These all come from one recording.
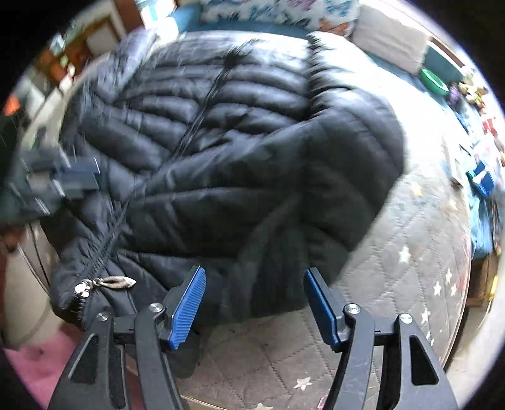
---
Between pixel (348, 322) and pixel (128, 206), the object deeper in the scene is pixel (128, 206).
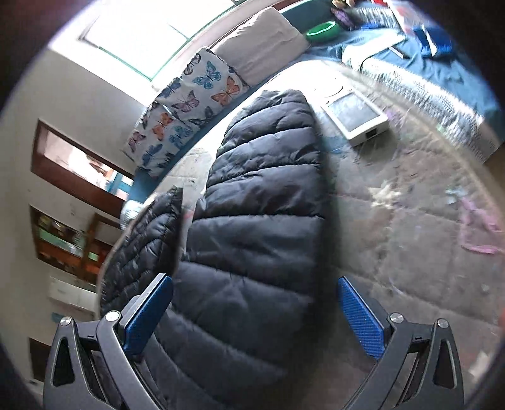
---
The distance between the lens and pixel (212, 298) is 4.9 inches.
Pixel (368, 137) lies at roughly 5.2 inches from the camera.
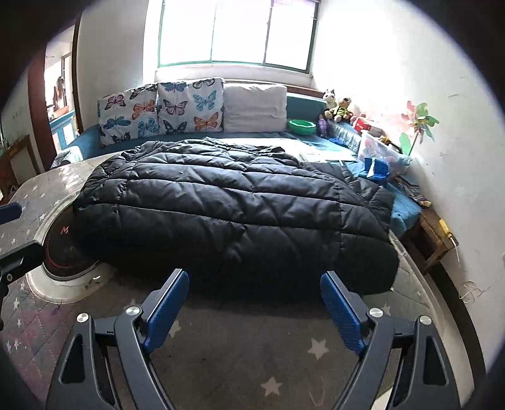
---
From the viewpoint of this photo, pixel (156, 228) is 6.9 inches away.
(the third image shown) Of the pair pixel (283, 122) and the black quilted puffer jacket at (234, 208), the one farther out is pixel (283, 122).
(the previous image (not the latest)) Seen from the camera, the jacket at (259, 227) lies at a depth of 5.1 inches.
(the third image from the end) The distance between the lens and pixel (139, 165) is 7.9 inches.
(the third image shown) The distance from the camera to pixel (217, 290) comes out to 7.2 inches.
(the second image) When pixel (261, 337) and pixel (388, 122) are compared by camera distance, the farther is pixel (388, 122).
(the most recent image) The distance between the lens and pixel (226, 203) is 7.7 inches.
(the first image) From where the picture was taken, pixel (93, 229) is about 6.9 inches away.
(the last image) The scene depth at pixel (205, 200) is 7.7 inches.
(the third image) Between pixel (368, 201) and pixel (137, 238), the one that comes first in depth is pixel (137, 238).
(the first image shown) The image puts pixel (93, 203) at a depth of 7.1 inches.
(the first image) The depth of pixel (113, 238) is 6.9 inches.
